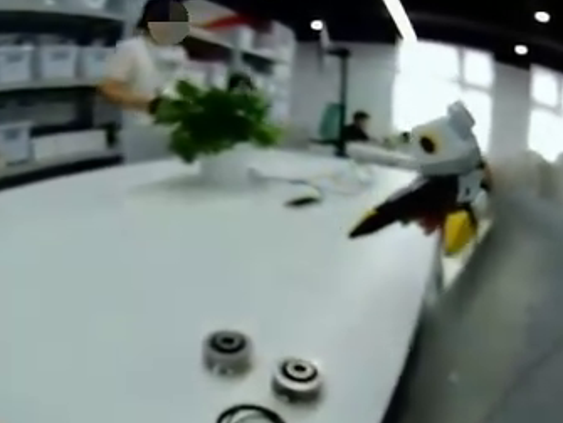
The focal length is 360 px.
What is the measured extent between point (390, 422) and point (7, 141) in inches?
99.91

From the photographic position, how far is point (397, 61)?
487.3 centimetres

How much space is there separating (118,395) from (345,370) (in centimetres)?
19.5

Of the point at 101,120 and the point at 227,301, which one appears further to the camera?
the point at 101,120

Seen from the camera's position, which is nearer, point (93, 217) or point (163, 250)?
point (163, 250)

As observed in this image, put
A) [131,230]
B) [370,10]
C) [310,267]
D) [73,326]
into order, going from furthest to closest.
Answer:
[370,10], [131,230], [310,267], [73,326]

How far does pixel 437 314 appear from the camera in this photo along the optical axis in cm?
38.5

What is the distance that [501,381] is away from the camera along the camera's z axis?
0.661 feet

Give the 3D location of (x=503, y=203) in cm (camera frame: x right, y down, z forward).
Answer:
(26.4, -2.2, 36.6)

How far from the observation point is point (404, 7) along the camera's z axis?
404.7 cm

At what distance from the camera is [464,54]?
14.418 feet

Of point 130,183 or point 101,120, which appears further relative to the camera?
point 101,120

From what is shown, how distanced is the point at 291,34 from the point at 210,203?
15.455 ft

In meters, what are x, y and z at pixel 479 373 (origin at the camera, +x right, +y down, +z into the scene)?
(0.168, 0.118, 0.237)

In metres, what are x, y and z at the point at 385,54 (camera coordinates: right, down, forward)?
(1.656, -2.406, 4.937)

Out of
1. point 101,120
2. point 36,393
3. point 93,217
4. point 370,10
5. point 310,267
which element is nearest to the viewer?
point 36,393

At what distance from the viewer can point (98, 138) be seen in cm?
257.2

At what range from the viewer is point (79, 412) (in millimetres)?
198

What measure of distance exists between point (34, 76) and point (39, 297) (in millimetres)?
2179

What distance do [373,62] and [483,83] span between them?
166.8cm

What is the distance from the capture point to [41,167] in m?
2.03

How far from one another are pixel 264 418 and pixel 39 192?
98.9 centimetres

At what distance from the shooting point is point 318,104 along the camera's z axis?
5189mm
